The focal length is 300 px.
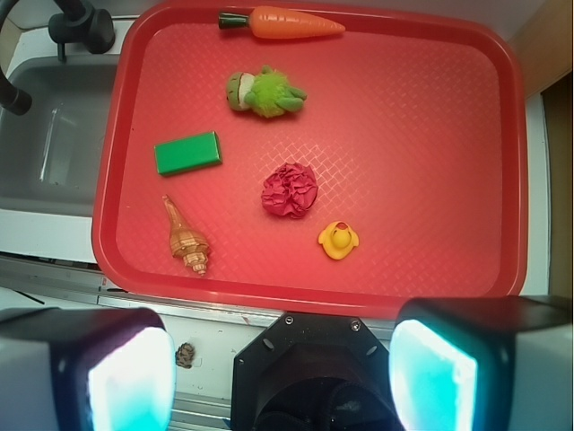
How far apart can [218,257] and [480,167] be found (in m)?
0.282

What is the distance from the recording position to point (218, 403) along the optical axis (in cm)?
28.6

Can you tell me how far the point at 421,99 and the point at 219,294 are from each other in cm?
28.5

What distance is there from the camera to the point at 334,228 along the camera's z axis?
27.9cm

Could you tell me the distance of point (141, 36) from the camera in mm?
312

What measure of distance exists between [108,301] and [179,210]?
0.122m

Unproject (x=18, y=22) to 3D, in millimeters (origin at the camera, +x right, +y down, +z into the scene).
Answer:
(-337, -261, 338)

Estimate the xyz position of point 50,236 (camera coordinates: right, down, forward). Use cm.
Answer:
(-24.7, 1.9, 31.4)

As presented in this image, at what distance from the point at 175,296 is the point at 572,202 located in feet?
1.305

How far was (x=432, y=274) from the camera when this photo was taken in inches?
11.16

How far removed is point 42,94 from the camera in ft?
1.113

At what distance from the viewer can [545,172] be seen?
28.9 cm

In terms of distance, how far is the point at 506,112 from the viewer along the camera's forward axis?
290 millimetres

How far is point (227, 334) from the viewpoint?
0.293 metres

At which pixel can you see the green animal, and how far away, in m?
[262,92], 0.277 m
